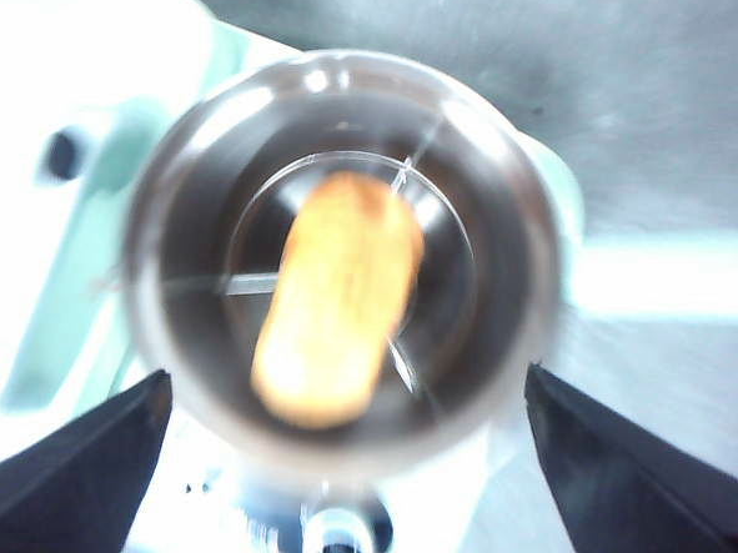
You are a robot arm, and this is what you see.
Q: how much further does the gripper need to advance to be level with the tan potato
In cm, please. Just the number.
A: 7.0
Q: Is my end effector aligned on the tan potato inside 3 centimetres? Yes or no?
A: yes
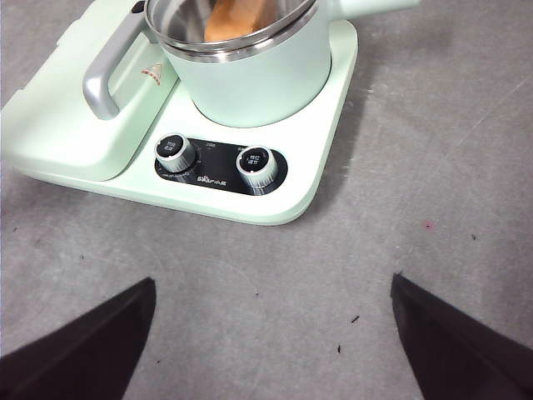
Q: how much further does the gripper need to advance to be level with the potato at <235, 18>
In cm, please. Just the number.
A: 25.4
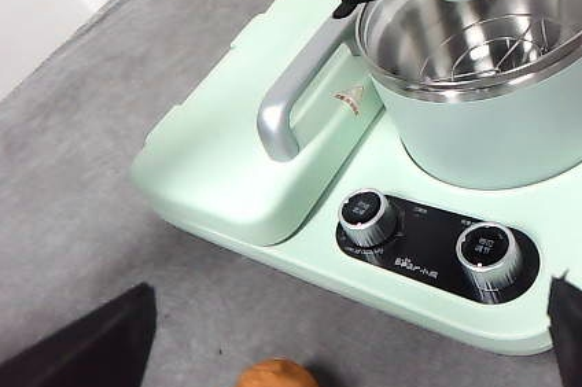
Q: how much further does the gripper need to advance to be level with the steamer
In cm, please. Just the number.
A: 21.9
